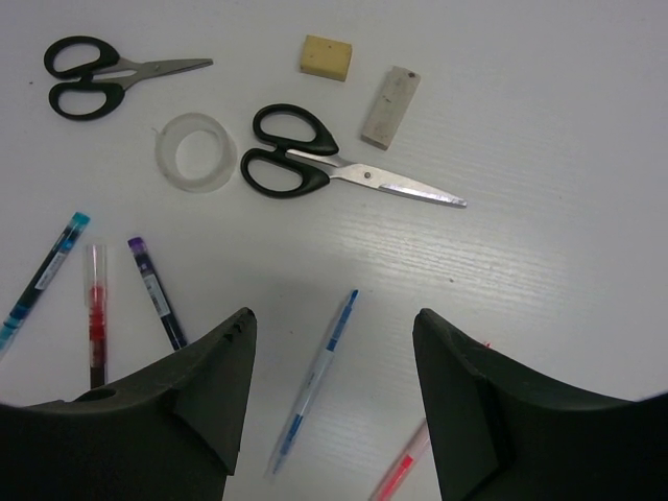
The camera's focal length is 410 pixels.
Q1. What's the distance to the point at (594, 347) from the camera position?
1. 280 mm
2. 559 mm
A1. 1

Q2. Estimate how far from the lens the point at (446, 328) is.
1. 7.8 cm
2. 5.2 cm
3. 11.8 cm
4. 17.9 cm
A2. 3

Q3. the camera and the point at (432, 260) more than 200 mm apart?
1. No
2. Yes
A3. 2

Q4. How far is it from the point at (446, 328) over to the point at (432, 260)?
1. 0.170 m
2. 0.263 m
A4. 1

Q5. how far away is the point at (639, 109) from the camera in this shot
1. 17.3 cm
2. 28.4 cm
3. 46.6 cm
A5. 2

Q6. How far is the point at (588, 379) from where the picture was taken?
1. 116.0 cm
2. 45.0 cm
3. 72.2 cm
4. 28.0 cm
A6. 4

